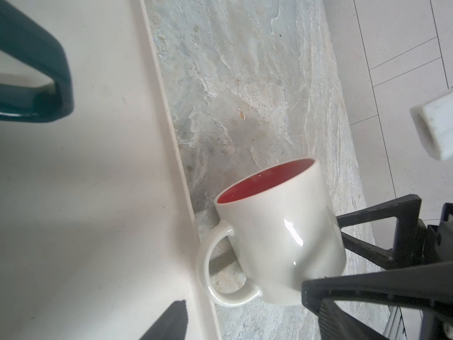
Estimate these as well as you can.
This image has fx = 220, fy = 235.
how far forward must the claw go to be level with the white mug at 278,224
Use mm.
Still 48 millimeters.
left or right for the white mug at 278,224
For the white mug at 278,224, it's right.
